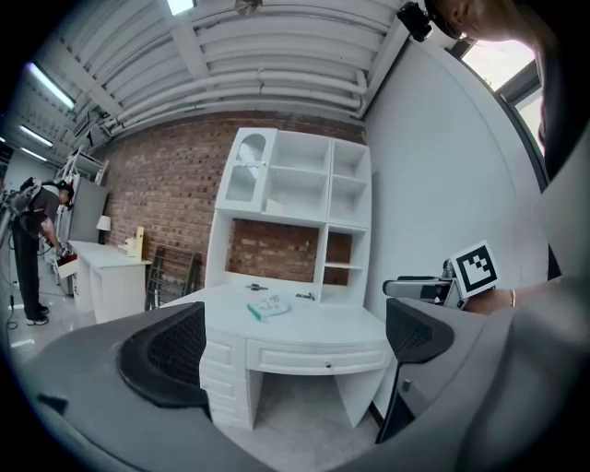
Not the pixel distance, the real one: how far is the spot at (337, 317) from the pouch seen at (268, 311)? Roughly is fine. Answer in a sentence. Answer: A string stretched from the spot at (337, 317) to the pouch seen at (268, 311) would measure 14 in.
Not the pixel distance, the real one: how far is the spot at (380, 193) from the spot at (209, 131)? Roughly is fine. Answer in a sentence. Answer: A string stretched from the spot at (380, 193) to the spot at (209, 131) would measure 73 in.
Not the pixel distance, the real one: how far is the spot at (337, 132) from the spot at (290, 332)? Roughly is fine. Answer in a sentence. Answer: A string stretched from the spot at (337, 132) to the spot at (290, 332) would measure 69 in.
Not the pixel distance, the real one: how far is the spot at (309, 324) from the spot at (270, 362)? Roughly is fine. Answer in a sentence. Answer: A string stretched from the spot at (309, 324) to the spot at (270, 362) would measure 9 in.
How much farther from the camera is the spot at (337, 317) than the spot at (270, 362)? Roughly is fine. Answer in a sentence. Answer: The spot at (337, 317) is more remote from the camera than the spot at (270, 362) by 9 in.
